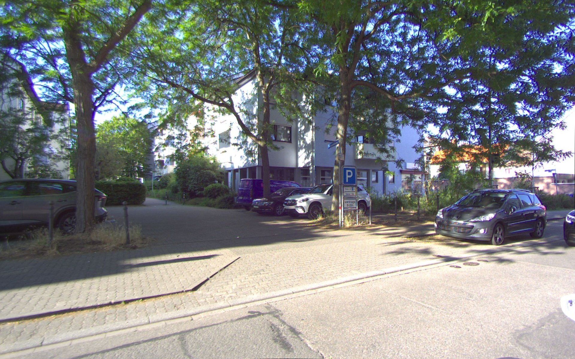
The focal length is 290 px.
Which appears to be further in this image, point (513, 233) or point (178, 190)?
point (178, 190)

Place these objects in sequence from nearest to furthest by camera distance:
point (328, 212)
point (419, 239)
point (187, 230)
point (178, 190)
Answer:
point (419, 239) < point (187, 230) < point (328, 212) < point (178, 190)

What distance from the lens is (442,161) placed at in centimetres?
1456

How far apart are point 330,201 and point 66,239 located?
8.95m

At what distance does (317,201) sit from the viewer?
13328mm

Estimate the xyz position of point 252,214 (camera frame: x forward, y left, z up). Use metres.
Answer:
(14.58, 1.84, -1.58)

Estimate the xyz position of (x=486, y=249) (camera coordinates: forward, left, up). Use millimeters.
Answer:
(7340, -4896, -1619)

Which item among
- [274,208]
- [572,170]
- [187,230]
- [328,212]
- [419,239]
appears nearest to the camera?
[419,239]

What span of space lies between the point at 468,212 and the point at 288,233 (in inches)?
205

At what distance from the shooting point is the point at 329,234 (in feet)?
29.3

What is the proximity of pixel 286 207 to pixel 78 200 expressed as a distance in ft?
26.0

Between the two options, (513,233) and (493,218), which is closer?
(493,218)

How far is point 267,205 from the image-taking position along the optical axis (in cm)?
1481

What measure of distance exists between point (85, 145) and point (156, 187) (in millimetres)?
35944

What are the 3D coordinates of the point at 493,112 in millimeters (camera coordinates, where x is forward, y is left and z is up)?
(9594, -6621, 2163)

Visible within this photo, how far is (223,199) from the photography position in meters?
21.2

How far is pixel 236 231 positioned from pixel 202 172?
1700 centimetres

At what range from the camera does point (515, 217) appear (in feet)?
28.8

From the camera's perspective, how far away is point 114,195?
21666 millimetres

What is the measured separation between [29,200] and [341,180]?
30.4 ft

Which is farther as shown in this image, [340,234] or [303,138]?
[303,138]

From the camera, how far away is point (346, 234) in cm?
879

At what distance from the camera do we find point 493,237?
822 centimetres
